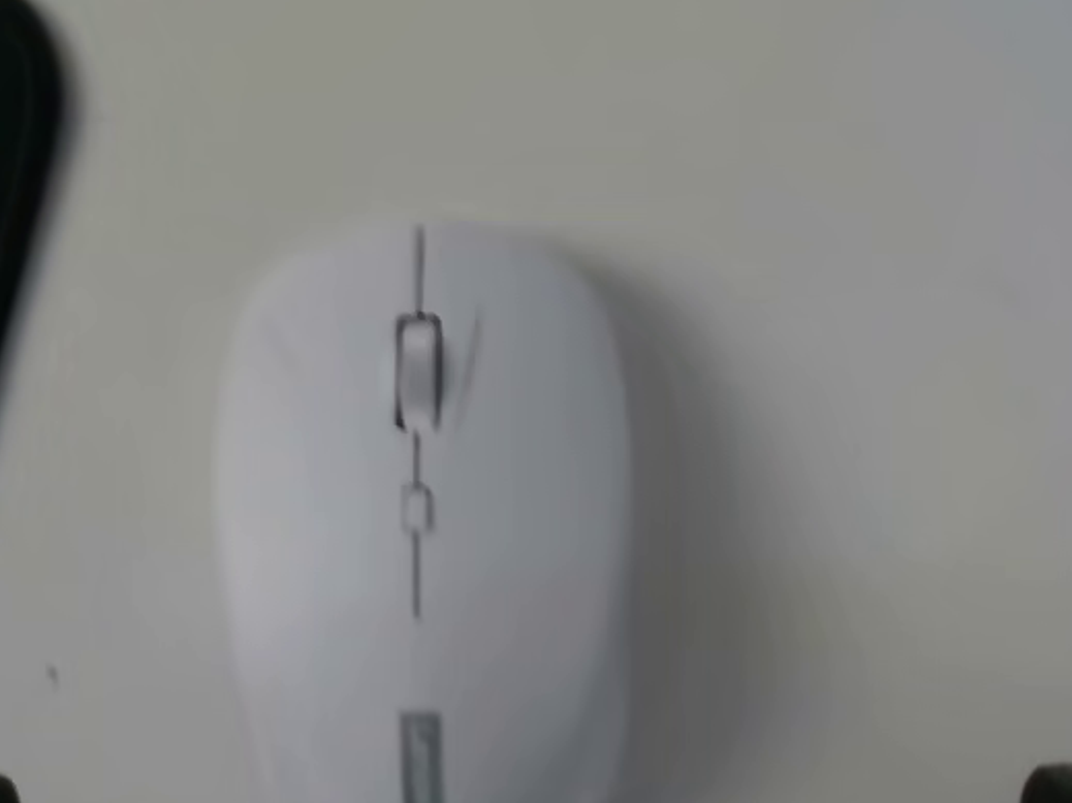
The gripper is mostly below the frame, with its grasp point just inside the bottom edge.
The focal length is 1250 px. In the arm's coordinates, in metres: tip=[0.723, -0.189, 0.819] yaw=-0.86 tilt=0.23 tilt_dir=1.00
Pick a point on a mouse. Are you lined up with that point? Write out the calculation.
Mouse: pixel (459, 690)
Going straight down, the gripper lands at: (512, 604)
Gap right in the picture ≈ -0.008 m
Gap up in the picture ≈ -0.013 m
Picture right, in the arm's axes = (cos(yaw), sin(yaw)) = (cos(-0.86), sin(-0.86)) = (0.652, -0.758)
Picture up, in the arm's axes = (-sin(yaw), cos(yaw)) = (0.758, 0.652)
Move = gap right × picture right + gap up × picture up = -0.008 × (0.652, -0.758) + (-0.013) × (0.758, 0.652) = (-0.015, -0.002) m
Goal = tip + move = (0.723, -0.189) + (-0.015, -0.002) = (0.708, -0.191) m
Distance to move = √((-0.015)² + (-0.002)²) = 0.015 m
Lined up (within 0.02 m)? 0.015 < 0.02, so yes
